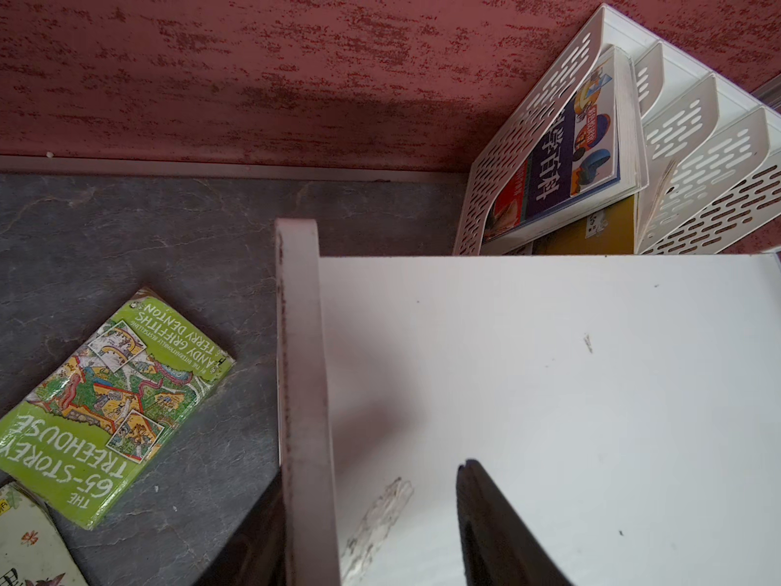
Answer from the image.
Would the centre of the photo get closer to the white slotted file holder seen at x=705, y=120 if the white slotted file holder seen at x=705, y=120 were nudged slightly rightward? Format: JSON
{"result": "no"}
Looking at a transparency of this image from its reverse side, is the green book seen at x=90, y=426 to the left or right? Format: JSON
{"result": "right"}
